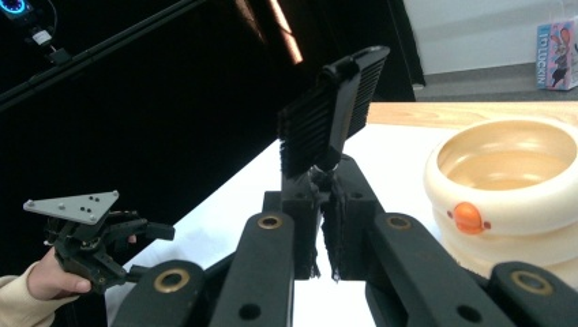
<question>Okay, and how long is the orange button in metres? A rough figure will do. Tell me briefly.</question>
<answer>Somewhere around 0.02 meters.</answer>
<question>what depth is the small black brush at
(in metres) A rough figure will do. Tell me briefly.</question>
<answer>Maybe 0.08 meters.</answer>
